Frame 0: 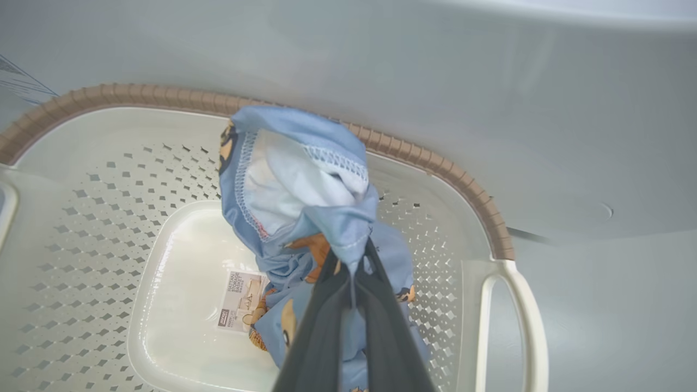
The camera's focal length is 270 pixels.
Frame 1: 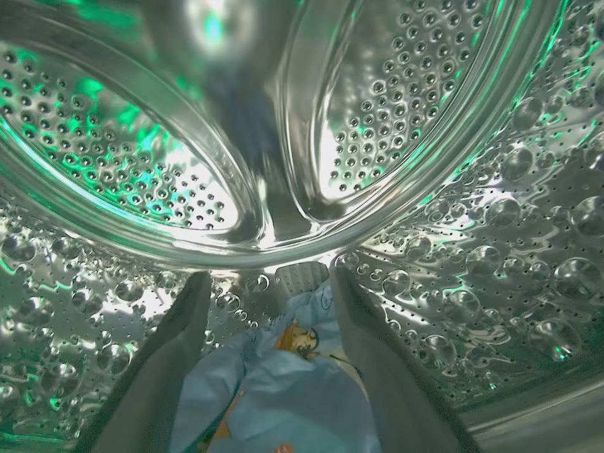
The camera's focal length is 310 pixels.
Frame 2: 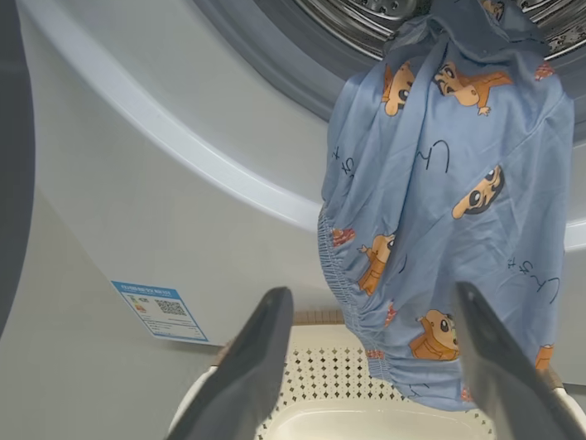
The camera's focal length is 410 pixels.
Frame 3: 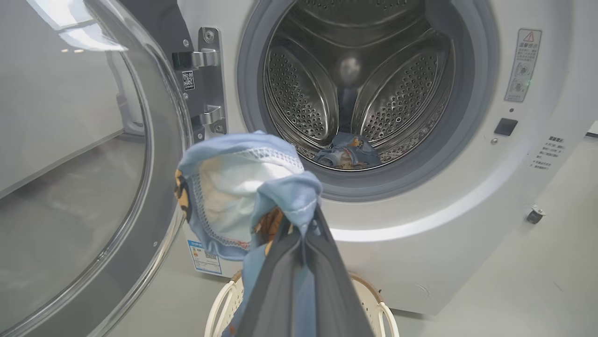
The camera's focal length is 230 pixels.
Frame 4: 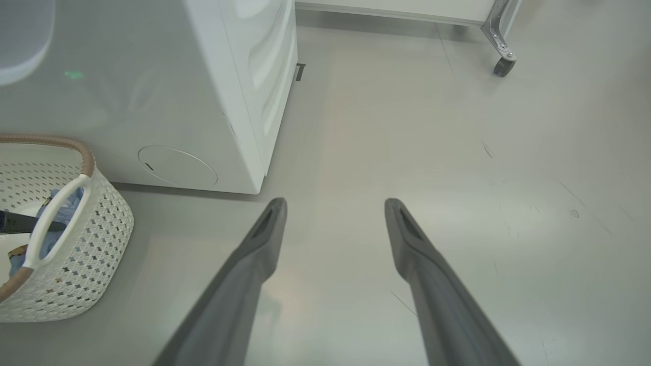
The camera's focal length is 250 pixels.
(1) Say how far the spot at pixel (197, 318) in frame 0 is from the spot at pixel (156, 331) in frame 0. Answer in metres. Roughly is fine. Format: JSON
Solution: {"estimate_m": 0.03}
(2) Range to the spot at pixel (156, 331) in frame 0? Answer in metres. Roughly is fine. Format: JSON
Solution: {"estimate_m": 0.20}
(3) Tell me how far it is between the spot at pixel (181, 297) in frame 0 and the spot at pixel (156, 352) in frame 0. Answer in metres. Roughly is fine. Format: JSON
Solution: {"estimate_m": 0.04}
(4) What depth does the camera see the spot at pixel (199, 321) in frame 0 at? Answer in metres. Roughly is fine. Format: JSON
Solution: {"estimate_m": 0.21}
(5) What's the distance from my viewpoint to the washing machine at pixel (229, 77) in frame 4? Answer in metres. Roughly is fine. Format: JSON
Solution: {"estimate_m": 0.28}
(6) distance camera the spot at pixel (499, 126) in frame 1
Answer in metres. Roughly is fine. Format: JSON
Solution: {"estimate_m": 0.27}
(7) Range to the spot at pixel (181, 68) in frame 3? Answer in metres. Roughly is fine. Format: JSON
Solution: {"estimate_m": 0.26}
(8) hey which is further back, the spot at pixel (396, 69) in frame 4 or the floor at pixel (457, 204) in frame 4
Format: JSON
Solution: {"estimate": "spot at pixel (396, 69) in frame 4"}
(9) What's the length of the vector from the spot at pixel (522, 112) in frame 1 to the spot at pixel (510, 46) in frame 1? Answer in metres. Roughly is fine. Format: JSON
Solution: {"estimate_m": 0.05}
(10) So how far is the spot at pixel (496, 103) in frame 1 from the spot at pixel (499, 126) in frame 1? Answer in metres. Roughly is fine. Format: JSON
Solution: {"estimate_m": 0.02}
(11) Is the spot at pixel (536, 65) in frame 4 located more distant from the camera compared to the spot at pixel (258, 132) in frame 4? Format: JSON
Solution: {"estimate": true}
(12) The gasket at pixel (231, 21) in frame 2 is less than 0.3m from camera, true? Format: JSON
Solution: {"estimate": true}
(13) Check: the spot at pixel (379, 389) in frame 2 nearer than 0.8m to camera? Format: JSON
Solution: {"estimate": true}
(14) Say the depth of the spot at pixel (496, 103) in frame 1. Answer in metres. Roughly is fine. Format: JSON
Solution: {"estimate_m": 0.27}
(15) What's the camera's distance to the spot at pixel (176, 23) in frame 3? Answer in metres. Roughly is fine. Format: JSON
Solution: {"estimate_m": 0.24}
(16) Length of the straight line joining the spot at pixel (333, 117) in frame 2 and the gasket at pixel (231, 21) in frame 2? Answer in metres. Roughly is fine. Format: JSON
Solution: {"estimate_m": 0.08}
